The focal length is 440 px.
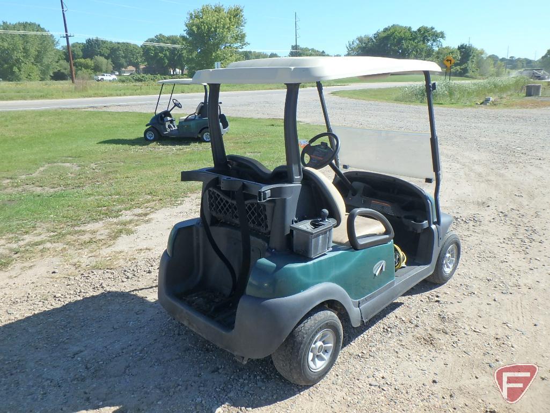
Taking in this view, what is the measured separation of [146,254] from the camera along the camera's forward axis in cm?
450

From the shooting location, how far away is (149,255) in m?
4.47

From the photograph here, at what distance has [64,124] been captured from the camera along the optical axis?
47.5 ft

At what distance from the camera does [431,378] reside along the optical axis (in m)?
2.71

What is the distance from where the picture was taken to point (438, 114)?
17812mm

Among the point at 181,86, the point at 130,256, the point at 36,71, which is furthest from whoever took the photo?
the point at 36,71

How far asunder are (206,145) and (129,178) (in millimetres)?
3797

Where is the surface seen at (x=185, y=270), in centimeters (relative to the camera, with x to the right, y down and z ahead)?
(-66, 48, 323)

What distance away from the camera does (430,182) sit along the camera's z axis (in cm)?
366

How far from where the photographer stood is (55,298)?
12.1 ft

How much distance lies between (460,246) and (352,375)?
1.93 metres

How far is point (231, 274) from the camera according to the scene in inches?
119

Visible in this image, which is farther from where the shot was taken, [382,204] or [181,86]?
[181,86]

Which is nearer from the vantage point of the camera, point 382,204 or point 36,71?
point 382,204

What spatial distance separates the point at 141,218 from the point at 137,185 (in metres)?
1.69

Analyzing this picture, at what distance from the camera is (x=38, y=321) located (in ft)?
11.0

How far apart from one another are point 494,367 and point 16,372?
10.0 ft

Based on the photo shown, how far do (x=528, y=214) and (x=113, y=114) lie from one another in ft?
50.4

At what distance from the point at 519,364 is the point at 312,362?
1.39 metres

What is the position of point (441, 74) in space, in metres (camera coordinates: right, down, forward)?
(1.35, -1.07, 3.54)

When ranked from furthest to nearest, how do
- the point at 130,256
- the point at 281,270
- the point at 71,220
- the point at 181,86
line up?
the point at 181,86
the point at 71,220
the point at 130,256
the point at 281,270

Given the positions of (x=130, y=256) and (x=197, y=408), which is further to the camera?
(x=130, y=256)

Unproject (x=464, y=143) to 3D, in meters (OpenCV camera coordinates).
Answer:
(4.81, -1.59, 11.07)
